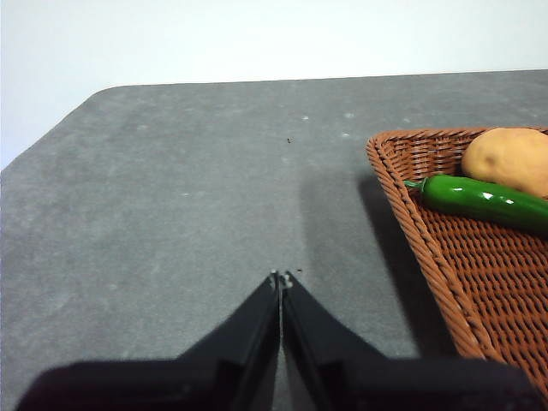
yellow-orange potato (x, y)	(509, 157)
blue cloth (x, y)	not found
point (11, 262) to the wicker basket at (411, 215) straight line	31.7cm
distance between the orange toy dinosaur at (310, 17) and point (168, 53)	not in the image
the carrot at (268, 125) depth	not in frame
